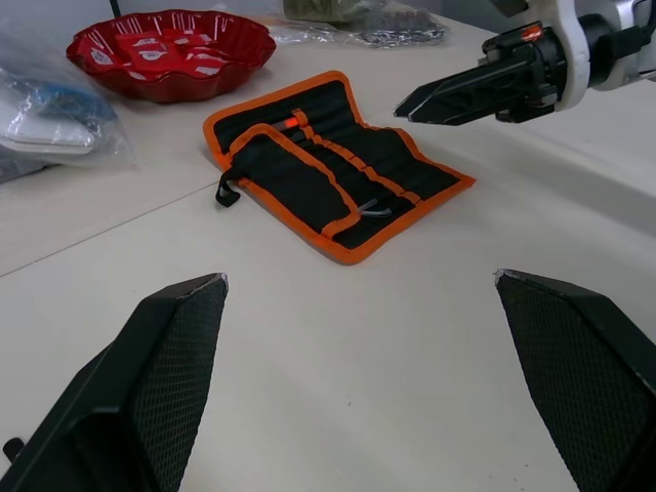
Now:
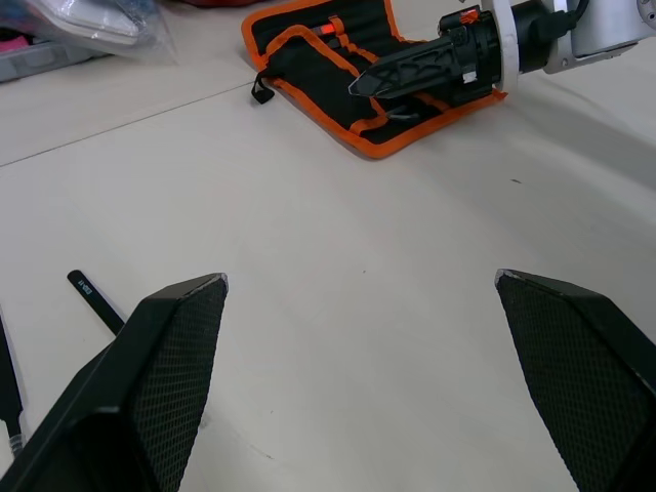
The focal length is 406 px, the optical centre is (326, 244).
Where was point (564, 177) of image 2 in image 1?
[545, 268]
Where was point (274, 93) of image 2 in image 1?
[240, 195]
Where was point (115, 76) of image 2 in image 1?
[70, 185]
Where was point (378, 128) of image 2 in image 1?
[351, 228]
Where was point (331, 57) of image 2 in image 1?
[297, 153]
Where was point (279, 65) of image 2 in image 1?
[243, 163]
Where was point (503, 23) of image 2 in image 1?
moved
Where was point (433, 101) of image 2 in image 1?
[403, 193]
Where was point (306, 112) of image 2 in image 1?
[275, 214]
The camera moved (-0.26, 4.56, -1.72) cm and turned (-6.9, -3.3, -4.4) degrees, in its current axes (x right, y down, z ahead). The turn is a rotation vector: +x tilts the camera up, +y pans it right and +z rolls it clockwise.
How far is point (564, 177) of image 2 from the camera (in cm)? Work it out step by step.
Match in image 1: (545, 268)
Lens distortion: small
Without the rotation = (545, 268) rotated by (6.9, 3.3, 4.4) degrees = (575, 237)
Shift in y = 237 - 177 = 60 px
Pixels from centre = 237 - 244 = -7 px
Depth = (focal length · move down - pixels from centre · move ahead) / shift = (406 · 4.56 - (-7) · (-1.72)) / 60 = (1851.36 - 12.04) / 60 = 1839.32 / 60 = 30.7 cm
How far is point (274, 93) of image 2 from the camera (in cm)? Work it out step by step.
Match in image 1: (240, 195)
Lens distortion: small
Without the rotation = (240, 195) rotated by (6.9, 3.3, 4.4) degrees = (268, 140)
Shift in y = 140 - 93 = 47 px
Pixels from centre = 140 - 244 = -104 px
Depth = (focal length · move down - pixels from centre · move ahead) / shift = (406 · 4.56 - (-104) · (-1.72)) / 47 = (1851.36 - 178.88) / 47 = 1672.48 / 47 = 35.6 cm
